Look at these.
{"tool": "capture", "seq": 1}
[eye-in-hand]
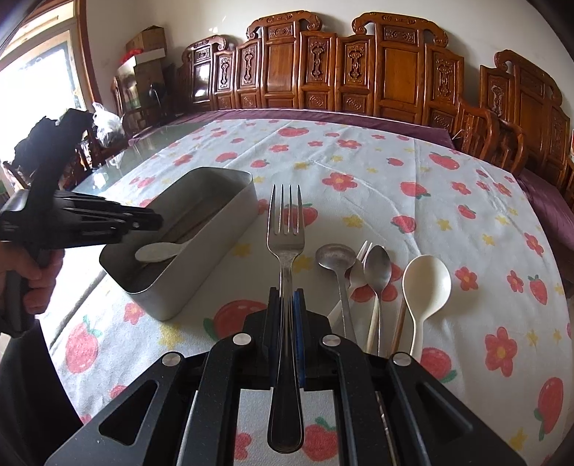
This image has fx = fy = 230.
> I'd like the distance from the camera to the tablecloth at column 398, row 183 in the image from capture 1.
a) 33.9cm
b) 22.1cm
a
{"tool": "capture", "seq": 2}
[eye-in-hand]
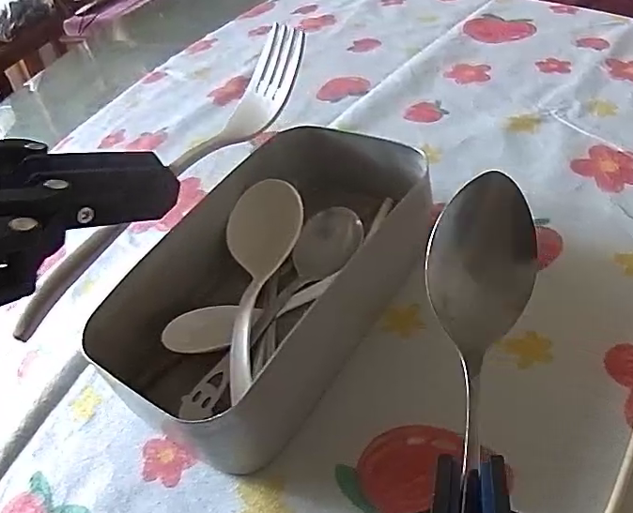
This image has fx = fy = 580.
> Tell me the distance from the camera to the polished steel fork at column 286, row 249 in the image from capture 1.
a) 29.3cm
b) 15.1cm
b
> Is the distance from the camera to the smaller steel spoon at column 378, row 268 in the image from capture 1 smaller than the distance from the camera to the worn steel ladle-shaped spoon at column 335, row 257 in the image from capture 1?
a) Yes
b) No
a
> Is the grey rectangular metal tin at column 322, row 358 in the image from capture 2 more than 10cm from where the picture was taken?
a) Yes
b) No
a
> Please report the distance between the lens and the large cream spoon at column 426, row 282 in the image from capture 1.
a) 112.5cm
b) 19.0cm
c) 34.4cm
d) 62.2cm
b
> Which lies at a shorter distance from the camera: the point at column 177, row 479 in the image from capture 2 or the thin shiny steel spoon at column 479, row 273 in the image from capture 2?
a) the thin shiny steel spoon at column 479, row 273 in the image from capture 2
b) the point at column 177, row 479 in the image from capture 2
a
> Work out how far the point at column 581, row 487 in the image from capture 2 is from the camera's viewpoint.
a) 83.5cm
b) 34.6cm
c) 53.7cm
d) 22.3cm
d
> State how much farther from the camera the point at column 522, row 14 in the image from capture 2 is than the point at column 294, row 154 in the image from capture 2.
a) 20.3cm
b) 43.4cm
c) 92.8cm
a
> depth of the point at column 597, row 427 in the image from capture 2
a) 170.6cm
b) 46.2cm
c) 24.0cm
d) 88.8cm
c
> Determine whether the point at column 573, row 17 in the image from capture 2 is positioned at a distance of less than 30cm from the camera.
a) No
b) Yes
a
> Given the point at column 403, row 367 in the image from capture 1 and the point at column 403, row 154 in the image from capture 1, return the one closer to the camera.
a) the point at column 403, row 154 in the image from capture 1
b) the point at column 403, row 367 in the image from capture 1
b
